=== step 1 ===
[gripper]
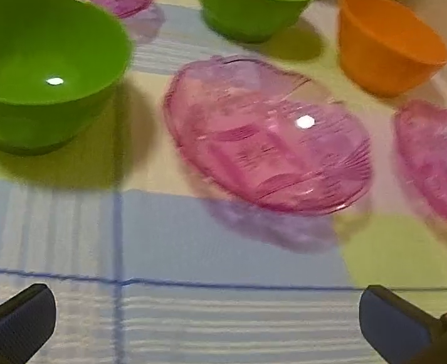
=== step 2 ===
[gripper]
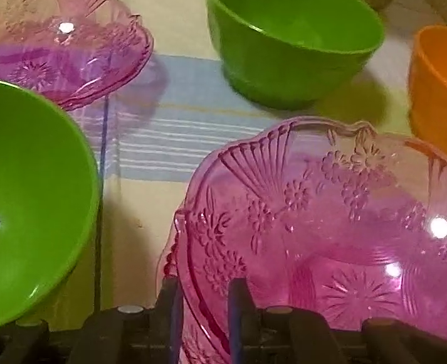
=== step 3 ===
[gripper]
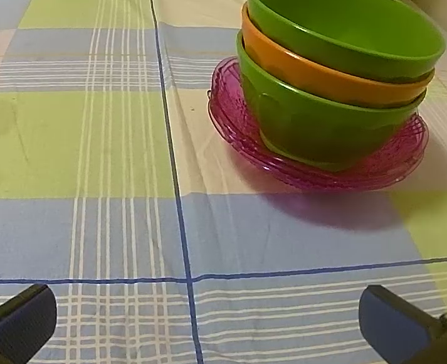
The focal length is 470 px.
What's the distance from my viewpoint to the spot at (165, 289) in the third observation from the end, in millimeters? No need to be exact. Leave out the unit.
296
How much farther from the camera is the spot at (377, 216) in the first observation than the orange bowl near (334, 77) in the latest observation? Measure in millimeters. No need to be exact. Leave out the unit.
120
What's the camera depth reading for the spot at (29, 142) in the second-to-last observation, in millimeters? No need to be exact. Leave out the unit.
220
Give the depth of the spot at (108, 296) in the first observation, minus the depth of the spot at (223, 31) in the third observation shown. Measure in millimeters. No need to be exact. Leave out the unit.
-275
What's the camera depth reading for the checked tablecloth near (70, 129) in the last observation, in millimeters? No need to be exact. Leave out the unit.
390
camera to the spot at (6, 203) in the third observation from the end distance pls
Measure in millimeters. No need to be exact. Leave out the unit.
298
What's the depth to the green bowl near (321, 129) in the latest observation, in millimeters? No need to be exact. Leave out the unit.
306
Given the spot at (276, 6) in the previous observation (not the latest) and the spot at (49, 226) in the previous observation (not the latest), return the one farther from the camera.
spot at (276, 6) in the previous observation (not the latest)
